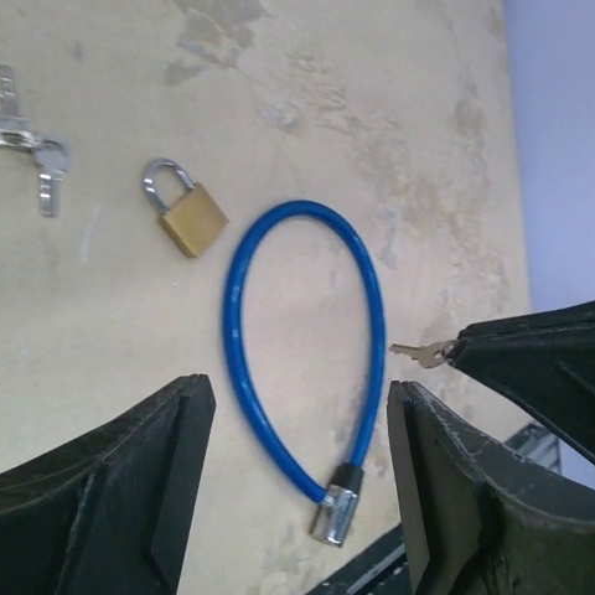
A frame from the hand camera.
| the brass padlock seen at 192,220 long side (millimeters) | 58 |
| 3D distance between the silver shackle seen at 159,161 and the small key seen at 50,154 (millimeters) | 63 |
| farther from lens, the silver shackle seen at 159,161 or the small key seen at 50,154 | silver shackle |
